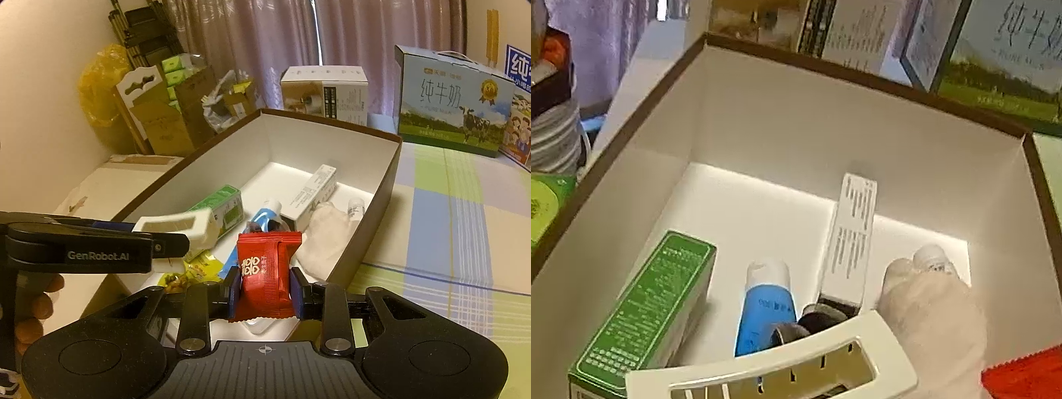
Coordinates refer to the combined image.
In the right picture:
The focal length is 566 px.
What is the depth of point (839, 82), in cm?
36.2
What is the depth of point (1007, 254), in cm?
33.8
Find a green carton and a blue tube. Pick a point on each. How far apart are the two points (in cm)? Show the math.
Green carton: at (644, 319), depth ≈ 25.7 cm
Blue tube: at (762, 303), depth ≈ 32.2 cm
Offset across the image ≈ 5.6 cm
Depth offset = 32.2 - 25.7 = 6.5 cm
Straight-line distance = √(offset across the image² + depth offset²) = √(5.6² + 6.5²) = 8.6 cm
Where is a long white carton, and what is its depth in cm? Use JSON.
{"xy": [853, 235], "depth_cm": 35.4}
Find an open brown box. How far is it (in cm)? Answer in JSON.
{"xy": [1035, 178], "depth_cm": 31.8}
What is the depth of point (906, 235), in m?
0.422
